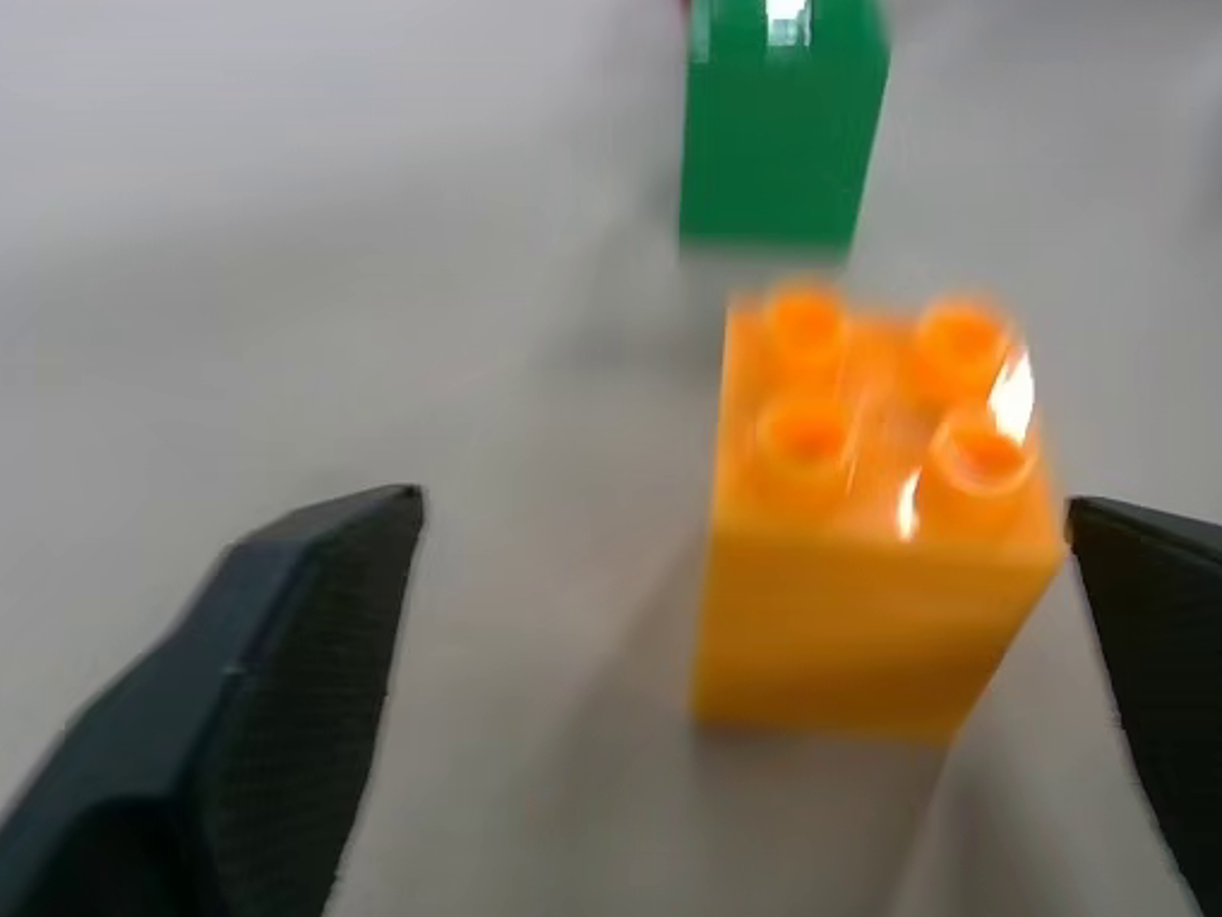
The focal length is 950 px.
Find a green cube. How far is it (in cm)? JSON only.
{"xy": [781, 106], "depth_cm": 15.9}
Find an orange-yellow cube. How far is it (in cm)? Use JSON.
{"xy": [872, 514], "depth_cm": 9.0}
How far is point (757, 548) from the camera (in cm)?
9.0
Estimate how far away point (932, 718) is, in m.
0.108
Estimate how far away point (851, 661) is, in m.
0.101
